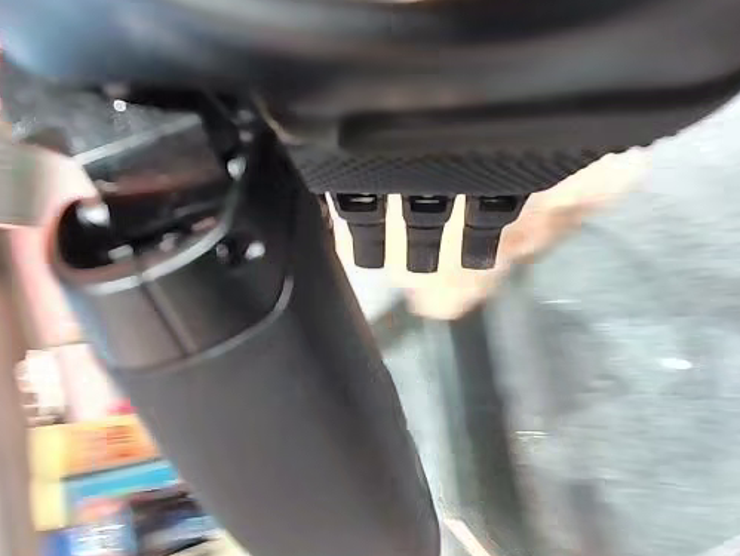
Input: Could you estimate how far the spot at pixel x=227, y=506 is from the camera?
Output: The depth is 7.8 cm.
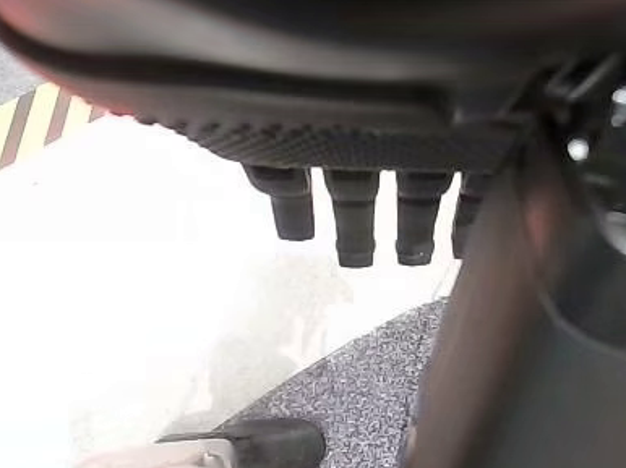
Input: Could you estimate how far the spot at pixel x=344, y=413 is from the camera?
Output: The depth is 59.5 cm.
